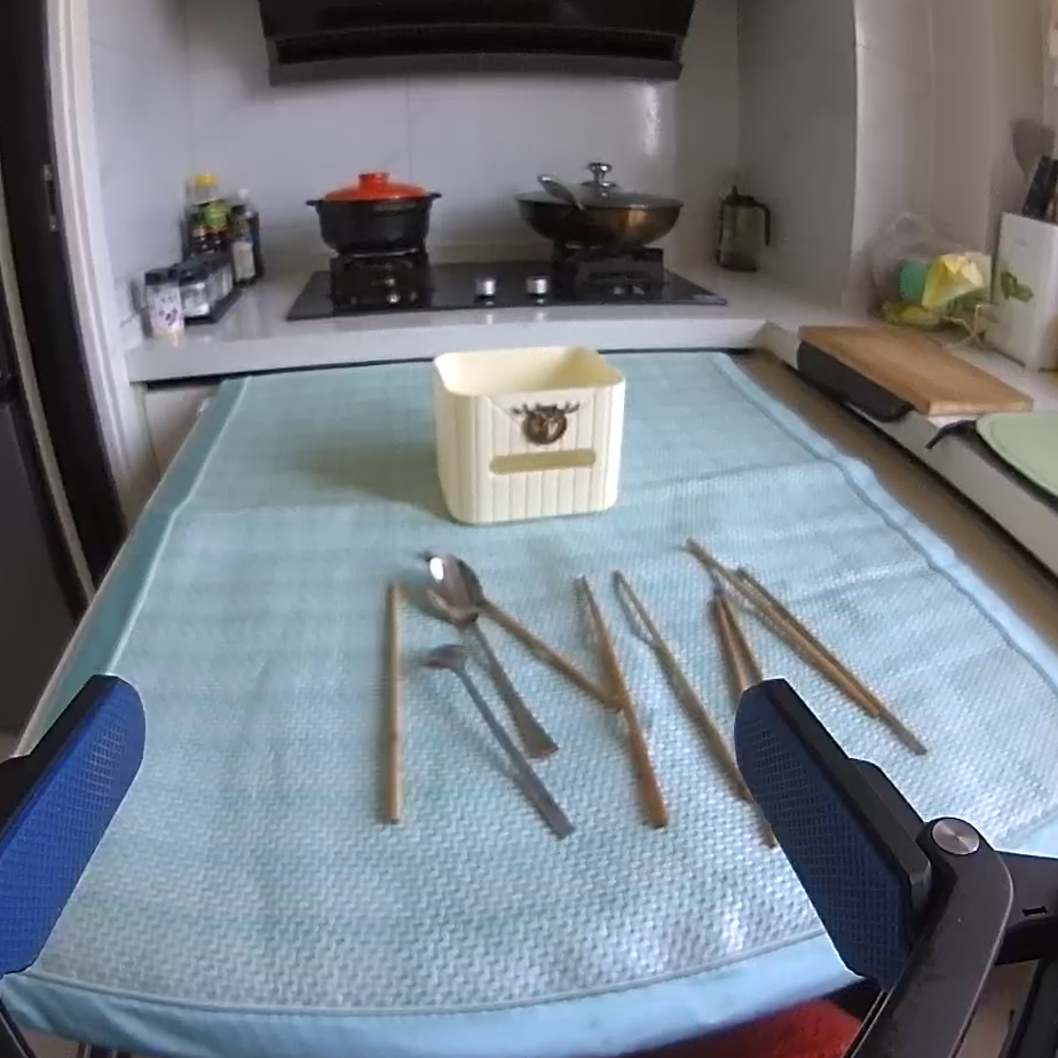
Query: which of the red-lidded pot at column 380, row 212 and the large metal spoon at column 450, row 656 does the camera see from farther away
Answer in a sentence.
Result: Checking the red-lidded pot at column 380, row 212 against the large metal spoon at column 450, row 656, the farther from the camera turns out to be the red-lidded pot.
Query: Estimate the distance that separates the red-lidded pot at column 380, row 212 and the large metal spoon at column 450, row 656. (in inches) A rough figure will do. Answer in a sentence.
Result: The segment joining the red-lidded pot at column 380, row 212 and the large metal spoon at column 450, row 656 has a length of 36 in.
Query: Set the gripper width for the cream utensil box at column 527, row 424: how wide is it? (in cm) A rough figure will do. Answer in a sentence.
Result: The width of the cream utensil box at column 527, row 424 is 16 cm.
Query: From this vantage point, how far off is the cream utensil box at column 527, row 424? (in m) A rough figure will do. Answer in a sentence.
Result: The z-distance from the camera to the cream utensil box at column 527, row 424 is 0.60 m.
